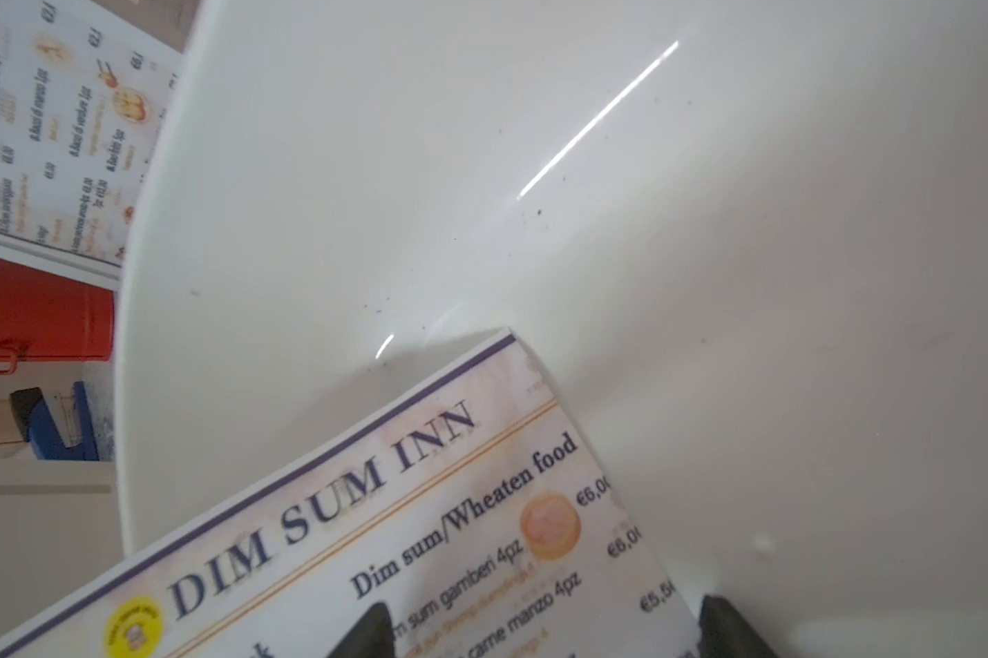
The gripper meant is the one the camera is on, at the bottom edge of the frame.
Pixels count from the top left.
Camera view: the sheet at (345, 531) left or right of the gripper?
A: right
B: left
B: left

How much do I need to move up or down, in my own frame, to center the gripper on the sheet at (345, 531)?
up by 5 mm

